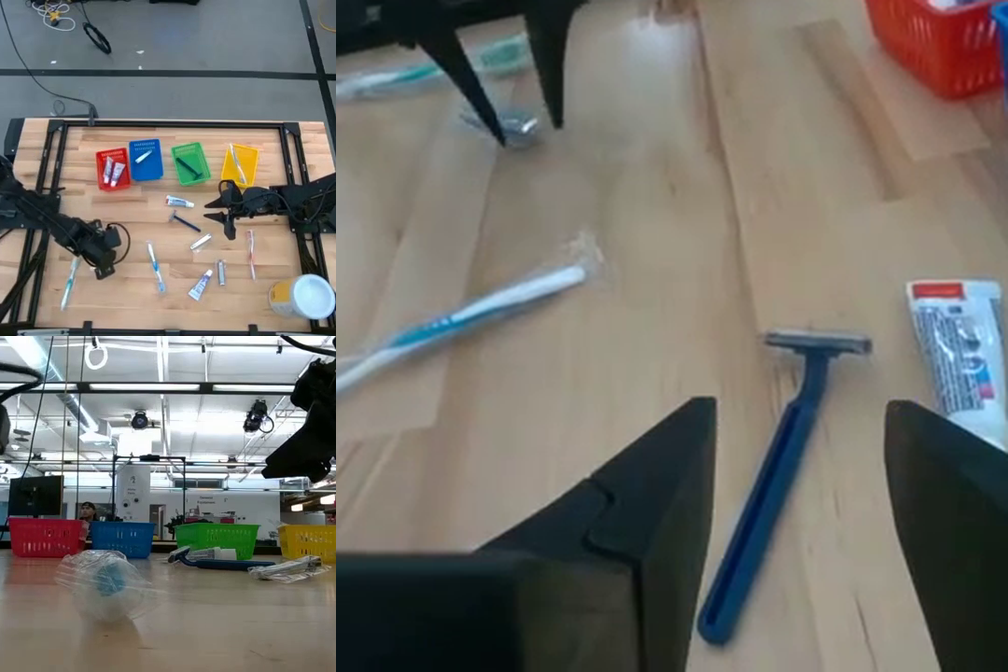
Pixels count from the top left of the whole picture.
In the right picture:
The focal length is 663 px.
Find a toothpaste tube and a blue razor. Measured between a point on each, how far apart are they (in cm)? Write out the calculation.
Toothpaste tube: pixel (960, 356), depth ≈ 23.3 cm
Blue razor: pixel (787, 456), depth ≈ 23.2 cm
Gap in the image plane ≈ 7.0 cm
Depth gap = 23.3 - 23.2 = 0.1 cm
Total distance = √(gap in the image plane² + depth gap²) = √(7.0² + 0.1²) = 7.0 cm
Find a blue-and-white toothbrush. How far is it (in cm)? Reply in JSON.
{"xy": [413, 337], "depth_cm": 29.3}
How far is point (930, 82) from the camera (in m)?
0.372
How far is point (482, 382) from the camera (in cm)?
28.2
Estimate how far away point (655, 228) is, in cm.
33.2
